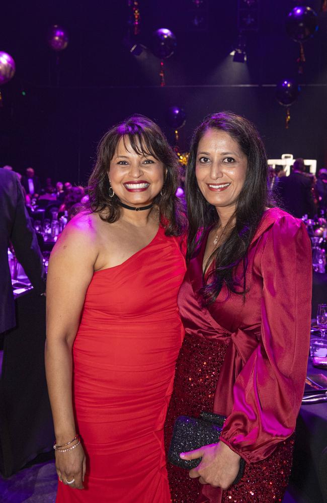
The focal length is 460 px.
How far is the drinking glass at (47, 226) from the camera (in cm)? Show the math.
Edge pixels: (47, 218), (47, 233)
Actual span: about 18.2 cm
Span in the image = 233 - 218 = 15 px
Depth = focal length * actual span / span in the image = 460 * 18.2 / 15 = 558.1 cm
